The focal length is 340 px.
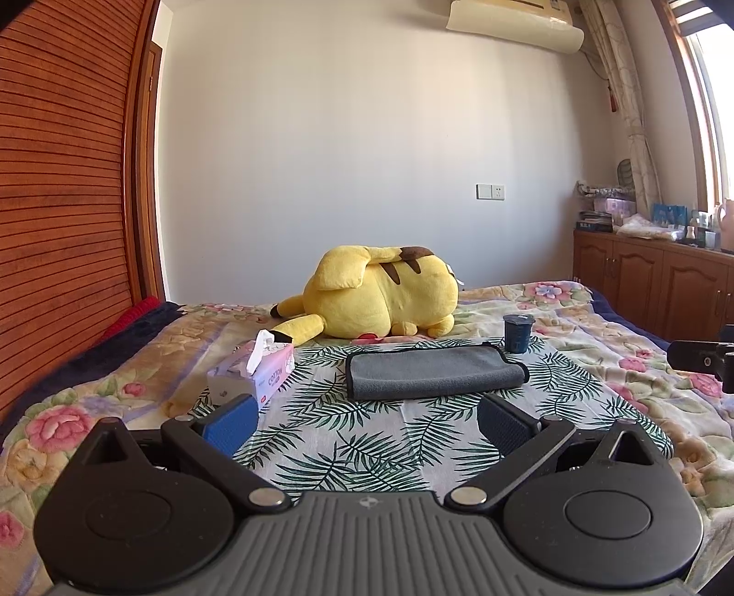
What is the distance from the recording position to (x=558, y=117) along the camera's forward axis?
159.6 centimetres

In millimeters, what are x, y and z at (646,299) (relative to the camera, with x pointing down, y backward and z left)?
(-88, -1217, -1298)

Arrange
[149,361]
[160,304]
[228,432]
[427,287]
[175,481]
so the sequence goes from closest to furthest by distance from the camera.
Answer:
[175,481] → [228,432] → [149,361] → [427,287] → [160,304]

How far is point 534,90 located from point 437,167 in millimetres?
859

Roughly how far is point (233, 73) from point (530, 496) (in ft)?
7.077

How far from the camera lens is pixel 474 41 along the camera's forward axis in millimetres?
1455

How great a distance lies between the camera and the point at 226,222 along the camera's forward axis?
171.6 centimetres

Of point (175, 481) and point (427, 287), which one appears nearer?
point (175, 481)

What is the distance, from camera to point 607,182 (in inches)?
67.15

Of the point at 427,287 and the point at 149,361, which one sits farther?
the point at 427,287

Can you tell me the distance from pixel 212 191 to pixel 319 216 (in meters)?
0.632

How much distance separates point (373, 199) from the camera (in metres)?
1.728

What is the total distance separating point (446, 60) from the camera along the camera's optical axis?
1499mm

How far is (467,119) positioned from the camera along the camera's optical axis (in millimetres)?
1613

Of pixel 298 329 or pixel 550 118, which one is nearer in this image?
pixel 298 329

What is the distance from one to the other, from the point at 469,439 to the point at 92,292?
2.802 feet

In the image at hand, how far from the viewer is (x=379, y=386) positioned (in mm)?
496

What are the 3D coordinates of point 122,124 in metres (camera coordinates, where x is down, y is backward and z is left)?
(-0.549, -0.661, 0.705)

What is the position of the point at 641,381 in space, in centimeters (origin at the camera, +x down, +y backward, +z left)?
(12.5, -50.6, -53.2)

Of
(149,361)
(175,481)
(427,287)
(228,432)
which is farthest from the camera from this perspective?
(427,287)

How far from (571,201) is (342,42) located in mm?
1641

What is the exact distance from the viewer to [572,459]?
0.082 metres

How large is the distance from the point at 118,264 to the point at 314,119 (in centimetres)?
130.0
